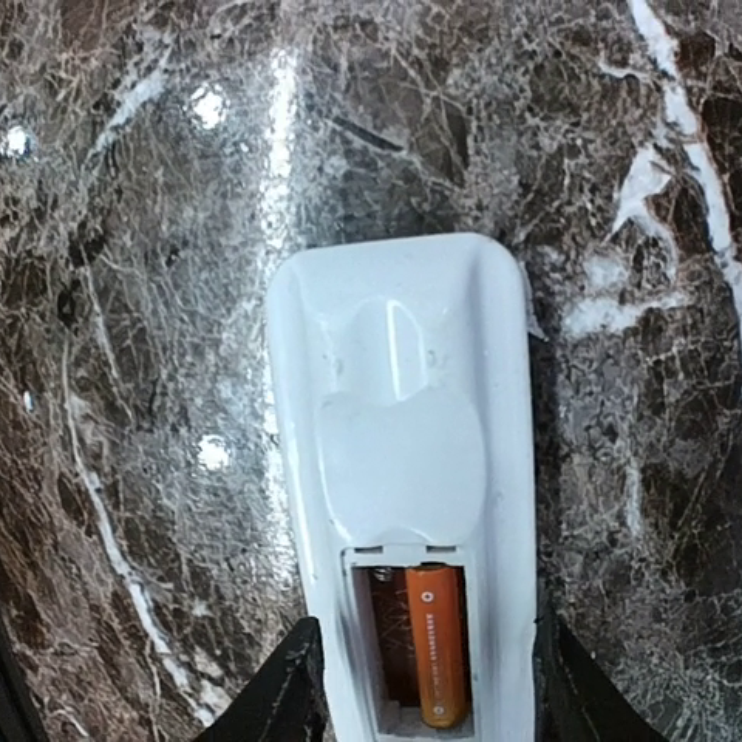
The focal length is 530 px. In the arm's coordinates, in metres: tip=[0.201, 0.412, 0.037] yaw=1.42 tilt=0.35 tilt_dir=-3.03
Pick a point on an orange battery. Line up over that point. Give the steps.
Orange battery: at (436, 642)
Going straight down, the gripper lands at: (428, 636)
Offset right in the picture ≈ 0.001 m
Offset up in the picture ≈ -0.002 m
Picture right, in the arm's axes = (cos(yaw), sin(yaw)) = (cos(1.42), sin(1.42)) = (0.150, 0.989)
Picture up, in the arm's axes = (-sin(yaw), cos(yaw)) = (-0.989, 0.150)
Move = offset right × picture right + offset up × picture up = 0.001 × (0.150, 0.989) + (-0.002) × (-0.989, 0.150) = (0.002, 0.001) m
Target = tip + move = (0.201, 0.412) + (0.002, 0.001) = (0.203, 0.413) m
Length of the move = √(0.002² + 0.001²) = 0.002 m
Already lined up (within 0.02 m)? 0.002 < 0.02, so yes
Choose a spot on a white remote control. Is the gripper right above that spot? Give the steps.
White remote control: at (402, 464)
Going straight down, the gripper lands at: (428, 636)
Offset right in the picture ≈ -0.004 m
Offset up in the picture ≈ 0.036 m
Picture right, in the arm's axes = (cos(yaw), sin(yaw)) = (cos(1.42), sin(1.42)) = (0.150, 0.989)
Picture up, in the arm's axes = (-sin(yaw), cos(yaw)) = (-0.989, 0.150)
Move = offset right × picture right + offset up × picture up = -0.004 × (0.150, 0.989) + 0.036 × (-0.989, 0.150) = (-0.036, 0.001) m
Target = tip + move = (0.201, 0.412) + (-0.036, 0.001) = (0.165, 0.413) m
Length of the move = √((-0.036)² + 0.001²) = 0.036 m
Lined up (within 0.02 m)? 0.036 ≥ 0.02, so no
